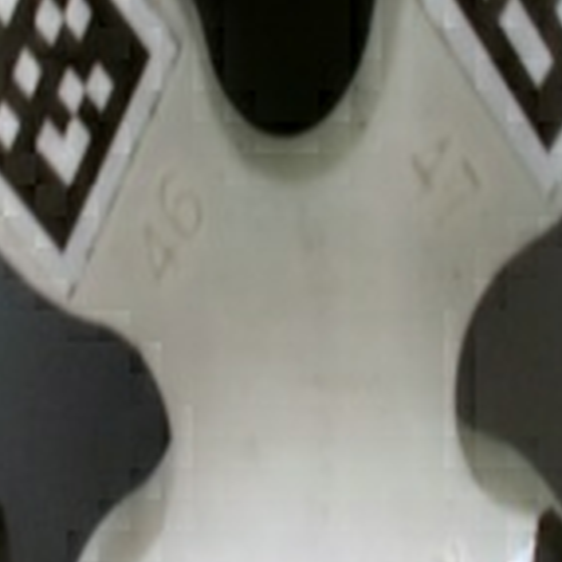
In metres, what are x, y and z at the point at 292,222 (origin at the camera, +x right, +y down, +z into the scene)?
(0.002, -0.005, 0.086)

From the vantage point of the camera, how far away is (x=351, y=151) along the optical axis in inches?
3.31

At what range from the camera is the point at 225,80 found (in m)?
0.12

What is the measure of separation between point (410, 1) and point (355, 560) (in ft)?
0.16

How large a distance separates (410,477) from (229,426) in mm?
27

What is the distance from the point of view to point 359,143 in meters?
0.08

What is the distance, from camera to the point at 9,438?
0.13 meters

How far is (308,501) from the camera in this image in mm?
95

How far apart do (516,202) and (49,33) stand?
63mm

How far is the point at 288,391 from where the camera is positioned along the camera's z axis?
0.298 feet

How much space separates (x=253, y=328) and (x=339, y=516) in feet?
0.07

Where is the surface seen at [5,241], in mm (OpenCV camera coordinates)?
(-38, -3, 84)

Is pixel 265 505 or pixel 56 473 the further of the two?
pixel 56 473

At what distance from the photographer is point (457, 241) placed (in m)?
0.09

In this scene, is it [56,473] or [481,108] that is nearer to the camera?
[481,108]

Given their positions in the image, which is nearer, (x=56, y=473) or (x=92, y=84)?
(x=92, y=84)

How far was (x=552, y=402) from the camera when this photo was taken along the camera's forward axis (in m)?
0.14

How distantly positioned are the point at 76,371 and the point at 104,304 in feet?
0.16

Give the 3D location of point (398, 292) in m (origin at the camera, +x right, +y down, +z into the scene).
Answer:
(0.016, 0.001, 0.088)

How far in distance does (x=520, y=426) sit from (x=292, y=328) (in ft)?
0.25

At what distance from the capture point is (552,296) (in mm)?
136
